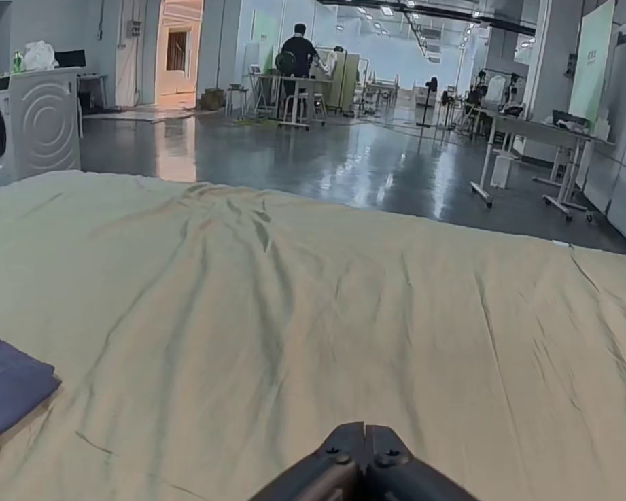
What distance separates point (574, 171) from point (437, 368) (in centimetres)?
360.2

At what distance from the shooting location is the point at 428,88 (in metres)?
6.030

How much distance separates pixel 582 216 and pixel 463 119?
360.1 cm

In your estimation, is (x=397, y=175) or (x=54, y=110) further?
(x=397, y=175)

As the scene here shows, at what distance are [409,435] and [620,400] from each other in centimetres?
29.5

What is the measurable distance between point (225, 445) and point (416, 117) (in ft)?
21.901

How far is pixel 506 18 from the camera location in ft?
18.385

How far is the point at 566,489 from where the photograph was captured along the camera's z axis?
26.2 centimetres

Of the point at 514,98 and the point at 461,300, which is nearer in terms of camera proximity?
the point at 461,300

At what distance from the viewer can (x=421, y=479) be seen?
0.071 meters

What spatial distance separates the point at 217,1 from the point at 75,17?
9.193 ft

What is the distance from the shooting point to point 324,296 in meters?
0.559

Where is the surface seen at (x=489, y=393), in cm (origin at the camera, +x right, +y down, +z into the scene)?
(19.7, 16.2, 38.7)

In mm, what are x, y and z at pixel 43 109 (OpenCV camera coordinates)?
(-1835, -950, 2125)

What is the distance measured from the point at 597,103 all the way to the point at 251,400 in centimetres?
394.7

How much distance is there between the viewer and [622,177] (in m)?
2.623

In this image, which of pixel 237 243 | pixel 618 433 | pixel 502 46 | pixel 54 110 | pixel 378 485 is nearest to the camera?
pixel 378 485

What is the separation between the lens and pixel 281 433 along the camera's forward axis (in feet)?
1.092

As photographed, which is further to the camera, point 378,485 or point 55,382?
point 55,382

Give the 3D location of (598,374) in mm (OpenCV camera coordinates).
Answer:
(380, 167, 406)

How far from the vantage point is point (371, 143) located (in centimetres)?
484.9

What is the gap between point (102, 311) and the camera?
474 millimetres

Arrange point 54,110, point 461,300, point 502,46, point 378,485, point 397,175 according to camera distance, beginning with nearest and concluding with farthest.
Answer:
point 378,485 < point 461,300 < point 54,110 < point 397,175 < point 502,46
